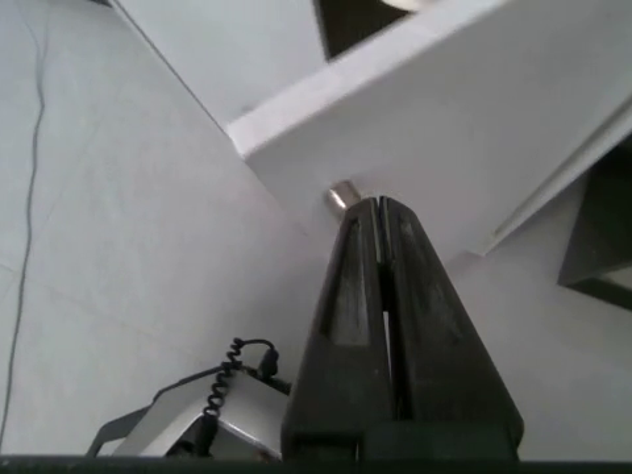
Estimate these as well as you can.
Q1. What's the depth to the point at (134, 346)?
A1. 1065 millimeters.

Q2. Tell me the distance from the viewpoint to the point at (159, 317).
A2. 1065 millimeters.

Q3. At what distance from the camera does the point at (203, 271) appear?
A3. 1063 millimeters.

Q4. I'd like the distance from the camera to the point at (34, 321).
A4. 1139 millimeters.

